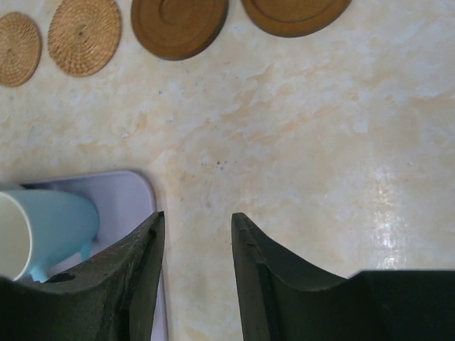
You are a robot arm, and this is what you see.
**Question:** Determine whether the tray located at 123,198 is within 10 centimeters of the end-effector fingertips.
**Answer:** No.

